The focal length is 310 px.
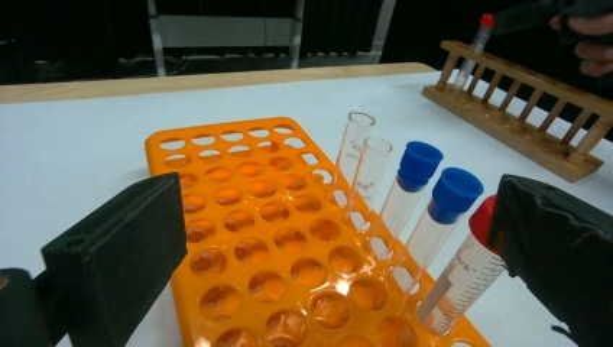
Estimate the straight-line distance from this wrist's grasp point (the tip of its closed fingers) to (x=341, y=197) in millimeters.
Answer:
88

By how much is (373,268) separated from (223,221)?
88 mm

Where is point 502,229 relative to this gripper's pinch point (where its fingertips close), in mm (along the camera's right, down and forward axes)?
(41, 7, -34)

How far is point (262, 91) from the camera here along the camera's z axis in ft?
1.42

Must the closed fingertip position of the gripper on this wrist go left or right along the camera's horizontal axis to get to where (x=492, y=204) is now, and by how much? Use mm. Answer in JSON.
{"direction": "right", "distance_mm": 52}

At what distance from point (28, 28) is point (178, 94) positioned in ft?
5.73

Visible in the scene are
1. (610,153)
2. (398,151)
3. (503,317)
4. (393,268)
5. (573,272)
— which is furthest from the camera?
(610,153)

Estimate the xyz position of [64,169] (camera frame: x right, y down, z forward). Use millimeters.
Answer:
(-204, -4, 262)

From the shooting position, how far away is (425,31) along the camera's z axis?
1367 millimetres

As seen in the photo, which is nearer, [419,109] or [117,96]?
[117,96]

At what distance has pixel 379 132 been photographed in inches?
15.40

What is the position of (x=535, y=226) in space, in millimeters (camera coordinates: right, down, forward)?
(52, 12, 70)

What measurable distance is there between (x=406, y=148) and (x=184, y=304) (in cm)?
12.1

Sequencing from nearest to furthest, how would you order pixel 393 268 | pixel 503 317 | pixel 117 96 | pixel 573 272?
1. pixel 573 272
2. pixel 393 268
3. pixel 503 317
4. pixel 117 96

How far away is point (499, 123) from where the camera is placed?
1.395 feet

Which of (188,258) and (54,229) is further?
(54,229)

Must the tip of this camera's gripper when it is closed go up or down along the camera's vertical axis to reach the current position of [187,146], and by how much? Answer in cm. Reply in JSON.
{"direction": "up", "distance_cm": 2.8}

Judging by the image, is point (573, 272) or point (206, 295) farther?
point (206, 295)

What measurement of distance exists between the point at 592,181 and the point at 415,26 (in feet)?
4.10

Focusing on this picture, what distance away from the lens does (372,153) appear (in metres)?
0.16

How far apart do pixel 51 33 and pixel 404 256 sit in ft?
6.44

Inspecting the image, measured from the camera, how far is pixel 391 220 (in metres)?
0.16

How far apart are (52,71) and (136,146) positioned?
1861 mm

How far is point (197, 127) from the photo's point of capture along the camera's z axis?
252 mm

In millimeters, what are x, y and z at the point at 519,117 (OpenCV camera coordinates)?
(302, -80, 442)

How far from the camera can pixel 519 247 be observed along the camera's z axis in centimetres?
7.5

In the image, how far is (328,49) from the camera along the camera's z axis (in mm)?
2485
